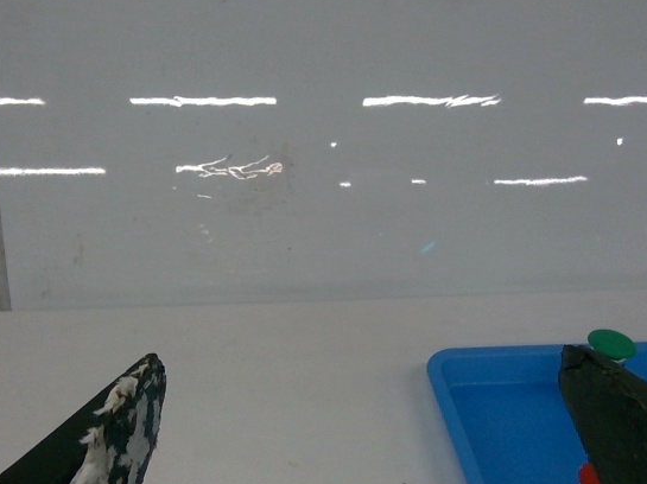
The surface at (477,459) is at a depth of 15.3 in.
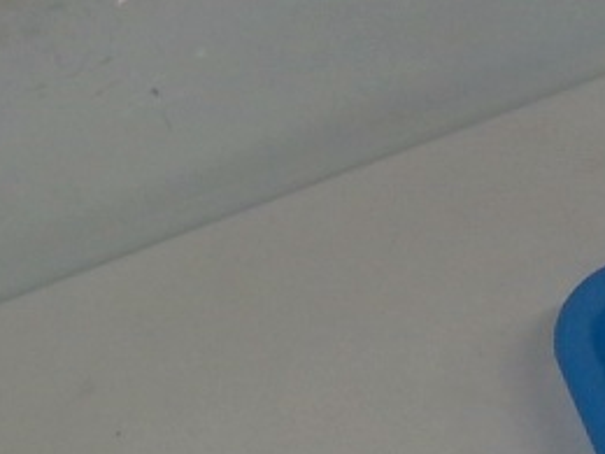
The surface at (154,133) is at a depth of 19.4 in.
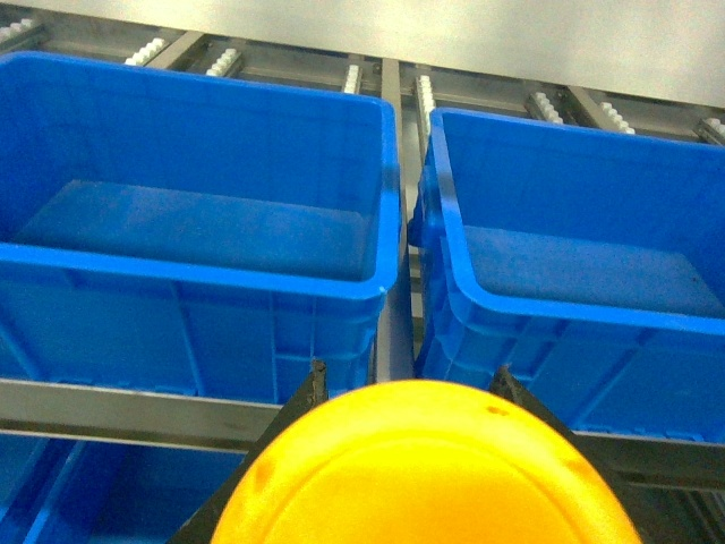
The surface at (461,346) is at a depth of 13.2 in.
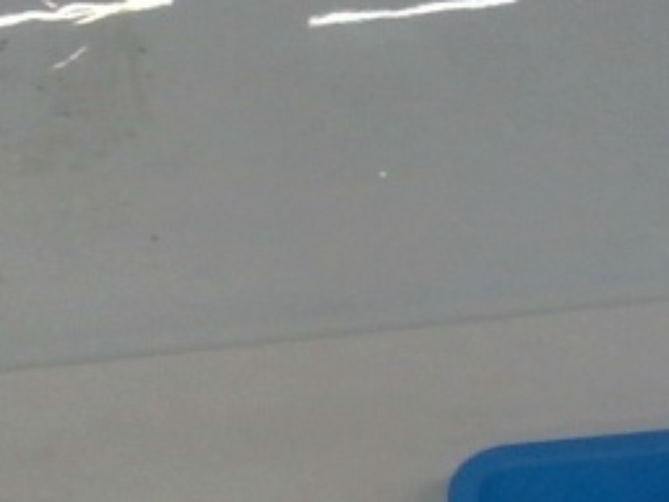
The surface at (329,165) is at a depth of 24.8 in.
